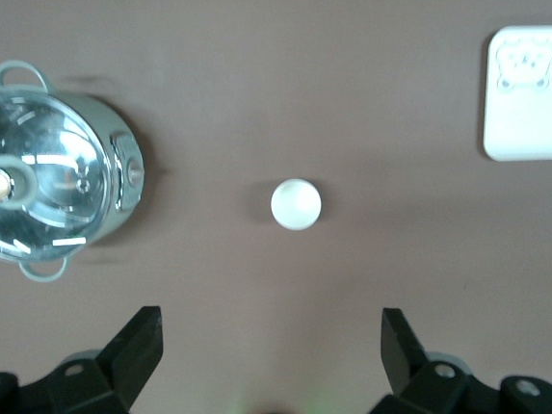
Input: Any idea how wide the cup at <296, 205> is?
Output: 8.1 centimeters
